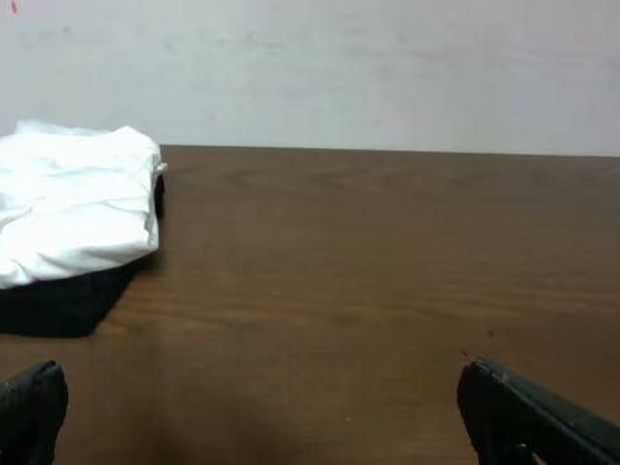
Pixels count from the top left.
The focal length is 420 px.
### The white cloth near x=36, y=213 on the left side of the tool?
yep

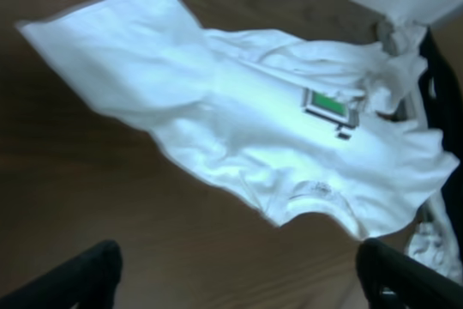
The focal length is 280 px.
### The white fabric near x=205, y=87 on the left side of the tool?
yep

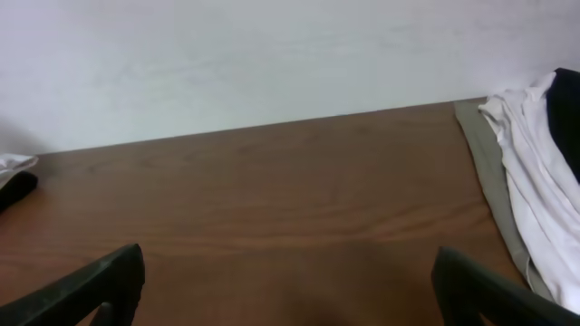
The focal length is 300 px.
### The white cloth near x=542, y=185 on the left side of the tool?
nope

